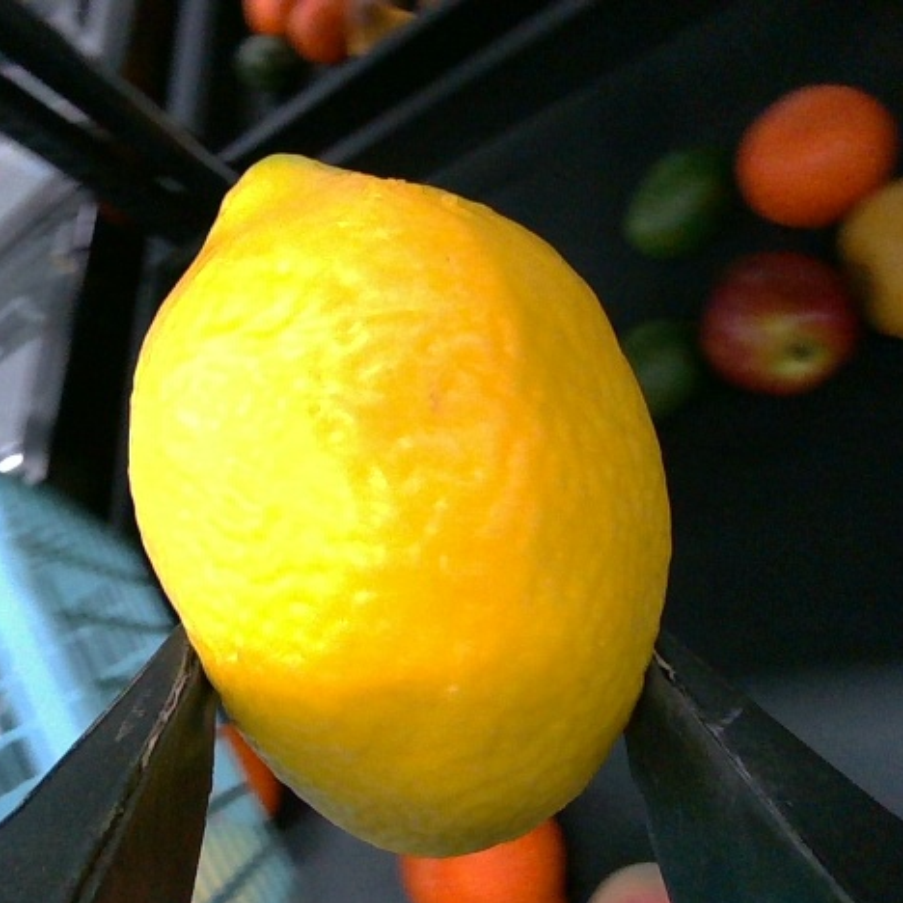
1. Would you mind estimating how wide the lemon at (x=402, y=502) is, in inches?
Somewhere near 2 in.
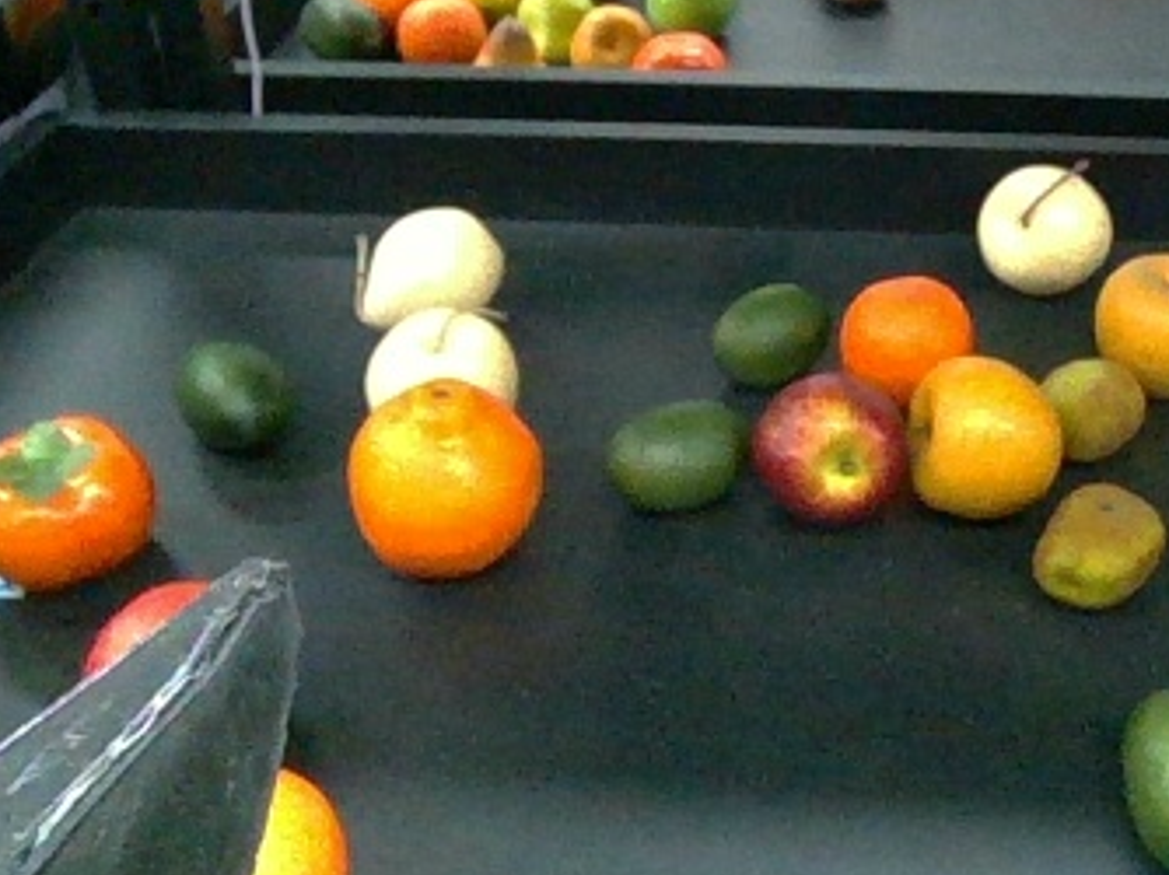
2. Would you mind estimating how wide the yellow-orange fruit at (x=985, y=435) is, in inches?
Somewhere near 3 in.
